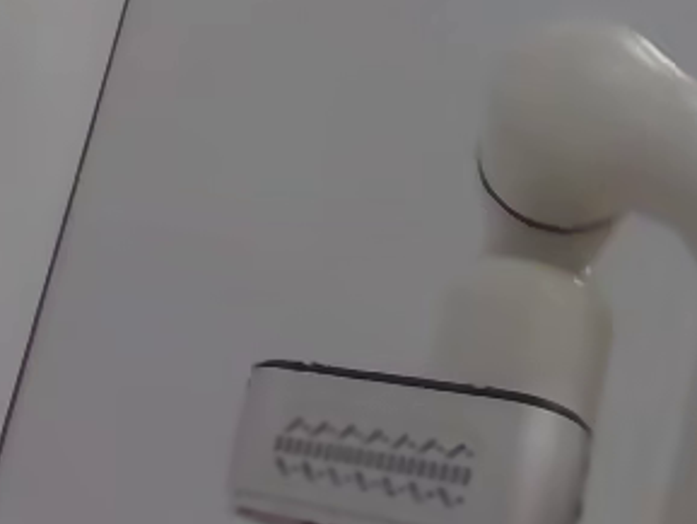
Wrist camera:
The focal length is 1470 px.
For the spot at column 66, row 513 and the white arm link located at column 613, row 155, which is farther from the camera? the spot at column 66, row 513
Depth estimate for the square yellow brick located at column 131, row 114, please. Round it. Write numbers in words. not in frame
What distance separates the spot at column 423, row 254 from the spot at column 572, row 15? A rough figure will do. Write numbers in words. one hundred seventy-one millimetres
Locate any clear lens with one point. not in view
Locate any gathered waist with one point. gathered waist not visible
